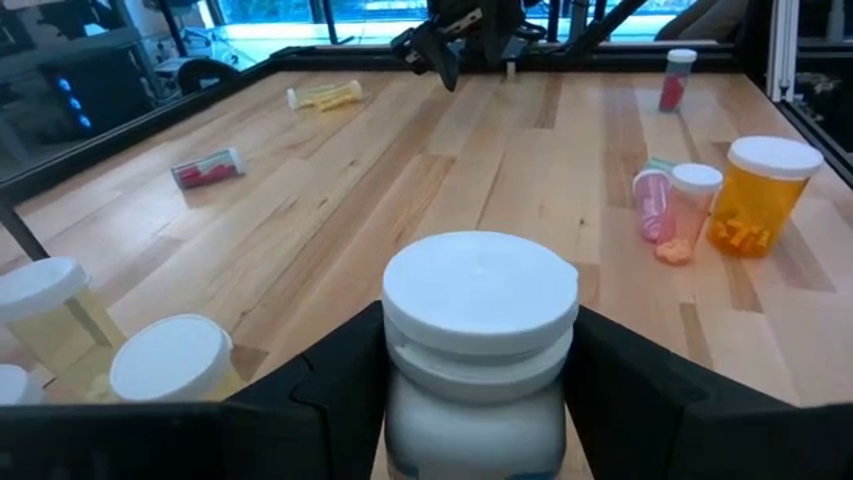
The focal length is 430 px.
<question>Distance between end-effector fingertips and the white cap at (481,332)? Give it in millimetres. Just the number.</question>
<answer>37</answer>
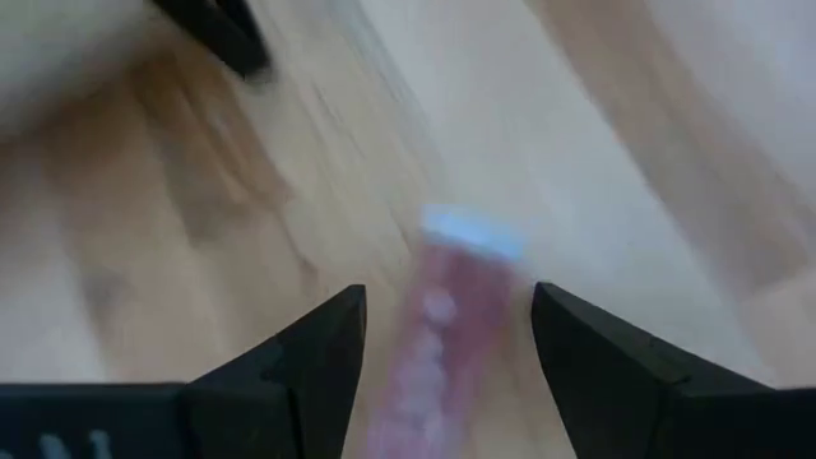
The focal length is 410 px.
<question>Distance between end-effector fingertips and the pink medicine bottle at (439,318)? Give it in millimetres. Just the number.</question>
<answer>10</answer>
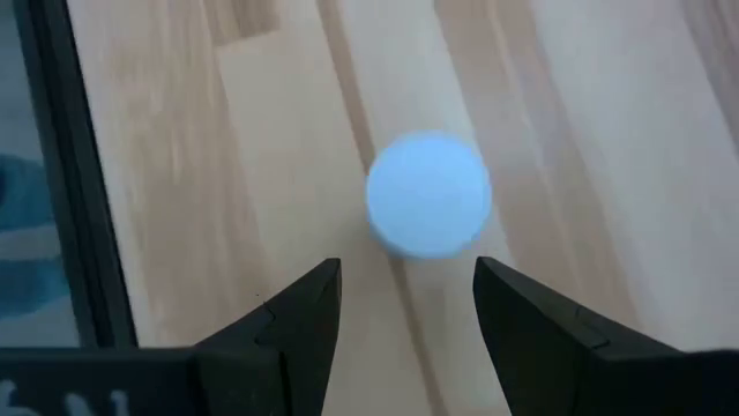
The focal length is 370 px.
<question>Distance between end-effector fingertips and the white-capped bottle? Give it in millimetres. Just the number.</question>
<answer>38</answer>
